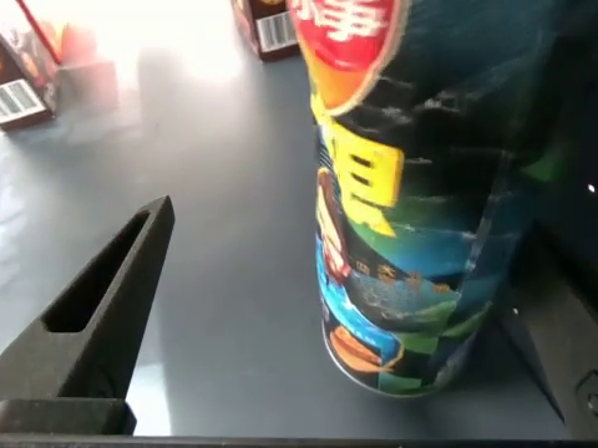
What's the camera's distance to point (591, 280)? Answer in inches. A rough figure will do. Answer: 3
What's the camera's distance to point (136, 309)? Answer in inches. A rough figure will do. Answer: 4
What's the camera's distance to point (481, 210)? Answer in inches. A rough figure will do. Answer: 3
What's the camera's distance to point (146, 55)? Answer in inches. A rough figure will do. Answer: 14
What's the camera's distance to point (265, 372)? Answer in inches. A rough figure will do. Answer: 7
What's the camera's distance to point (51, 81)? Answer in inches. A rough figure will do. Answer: 13
